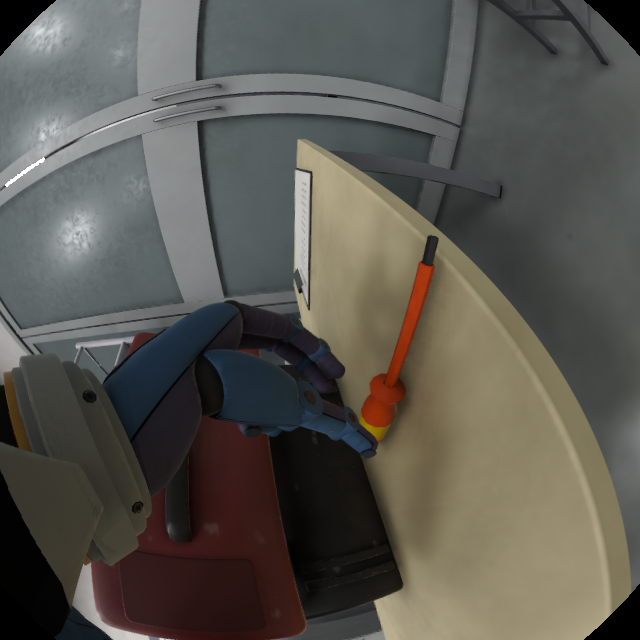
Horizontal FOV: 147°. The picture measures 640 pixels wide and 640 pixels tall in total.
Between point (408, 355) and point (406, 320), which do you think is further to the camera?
point (408, 355)

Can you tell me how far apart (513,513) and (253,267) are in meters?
1.139

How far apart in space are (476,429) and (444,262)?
94mm

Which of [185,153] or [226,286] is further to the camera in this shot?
[226,286]

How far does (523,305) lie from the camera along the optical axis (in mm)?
659

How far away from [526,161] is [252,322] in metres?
0.959

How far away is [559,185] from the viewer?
415 millimetres

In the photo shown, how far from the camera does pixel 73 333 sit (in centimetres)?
100.9

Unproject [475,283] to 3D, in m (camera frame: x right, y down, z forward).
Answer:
(0.081, -0.019, 0.112)

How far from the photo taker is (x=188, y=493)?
0.561ft

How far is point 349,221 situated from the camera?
0.265m

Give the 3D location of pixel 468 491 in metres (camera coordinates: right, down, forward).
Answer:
(0.088, 0.102, 0.105)

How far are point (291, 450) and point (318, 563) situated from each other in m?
0.158

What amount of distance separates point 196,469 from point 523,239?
1.003 m

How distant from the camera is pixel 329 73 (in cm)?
54.9

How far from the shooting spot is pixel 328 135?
0.729 meters

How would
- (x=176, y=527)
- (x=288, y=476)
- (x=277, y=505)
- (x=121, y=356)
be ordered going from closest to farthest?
(x=176, y=527) < (x=277, y=505) < (x=288, y=476) < (x=121, y=356)

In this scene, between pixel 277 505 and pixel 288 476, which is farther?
pixel 288 476

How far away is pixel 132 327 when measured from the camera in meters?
1.118

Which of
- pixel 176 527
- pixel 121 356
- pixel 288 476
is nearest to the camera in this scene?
pixel 176 527

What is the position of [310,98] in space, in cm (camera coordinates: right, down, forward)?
(-3.2, -73.6, 60.0)

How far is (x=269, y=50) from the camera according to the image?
1.479 feet

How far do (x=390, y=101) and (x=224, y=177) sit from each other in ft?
2.209
